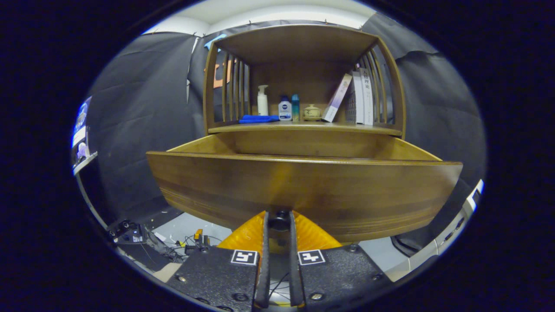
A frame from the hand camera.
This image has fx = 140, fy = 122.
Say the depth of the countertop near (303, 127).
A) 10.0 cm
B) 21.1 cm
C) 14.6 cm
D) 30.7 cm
D)
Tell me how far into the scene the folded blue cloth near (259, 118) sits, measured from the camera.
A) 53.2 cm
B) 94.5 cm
A)
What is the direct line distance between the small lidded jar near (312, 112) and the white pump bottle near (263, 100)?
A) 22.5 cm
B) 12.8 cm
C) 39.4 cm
A)
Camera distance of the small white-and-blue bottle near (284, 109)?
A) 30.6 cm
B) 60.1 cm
B)
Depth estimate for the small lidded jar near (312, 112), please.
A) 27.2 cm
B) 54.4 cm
B)
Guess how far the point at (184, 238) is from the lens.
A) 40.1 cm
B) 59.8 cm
B)
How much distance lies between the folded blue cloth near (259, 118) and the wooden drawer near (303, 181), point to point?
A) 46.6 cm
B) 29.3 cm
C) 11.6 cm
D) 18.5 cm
A)
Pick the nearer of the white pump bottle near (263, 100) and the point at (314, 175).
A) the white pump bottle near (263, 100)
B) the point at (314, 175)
B)
